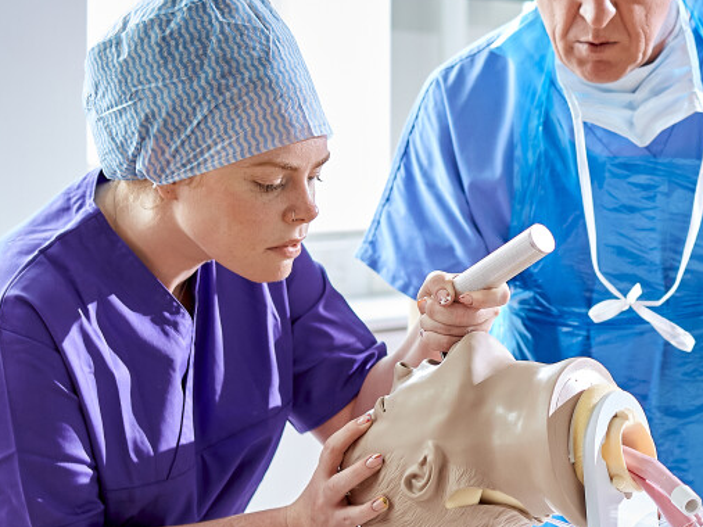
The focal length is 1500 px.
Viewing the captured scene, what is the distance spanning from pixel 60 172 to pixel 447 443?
3.13ft

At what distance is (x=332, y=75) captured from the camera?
3006mm

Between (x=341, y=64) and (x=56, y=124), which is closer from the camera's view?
(x=56, y=124)

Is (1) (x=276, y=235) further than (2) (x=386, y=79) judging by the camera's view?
No

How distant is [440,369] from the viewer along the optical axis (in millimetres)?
1308

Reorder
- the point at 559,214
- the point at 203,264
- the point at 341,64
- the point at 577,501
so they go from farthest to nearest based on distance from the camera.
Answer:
the point at 341,64, the point at 559,214, the point at 203,264, the point at 577,501

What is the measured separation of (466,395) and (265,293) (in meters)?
0.33

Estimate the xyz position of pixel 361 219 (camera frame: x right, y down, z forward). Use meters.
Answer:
(0.02, -0.09, 3.06)

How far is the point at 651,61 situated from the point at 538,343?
36 cm

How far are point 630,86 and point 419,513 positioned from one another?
696 millimetres

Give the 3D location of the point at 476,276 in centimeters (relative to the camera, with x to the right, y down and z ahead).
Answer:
(12, 1, 138)

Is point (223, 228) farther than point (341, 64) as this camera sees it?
No

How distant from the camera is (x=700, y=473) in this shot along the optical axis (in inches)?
68.6

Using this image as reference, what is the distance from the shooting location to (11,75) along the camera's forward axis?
197 cm

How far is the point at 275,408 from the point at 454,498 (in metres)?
0.33

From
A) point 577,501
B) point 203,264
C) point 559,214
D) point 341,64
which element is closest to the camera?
point 577,501

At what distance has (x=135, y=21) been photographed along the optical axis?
133cm

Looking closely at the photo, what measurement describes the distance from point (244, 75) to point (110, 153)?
0.15m

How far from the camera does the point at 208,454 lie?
1.48 meters

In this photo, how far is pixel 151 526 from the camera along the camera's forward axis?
1.39 meters

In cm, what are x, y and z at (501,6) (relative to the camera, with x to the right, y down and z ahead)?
(33, -57, 330)

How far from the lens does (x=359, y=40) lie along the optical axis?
3046mm

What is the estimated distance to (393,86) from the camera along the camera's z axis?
3.06 meters
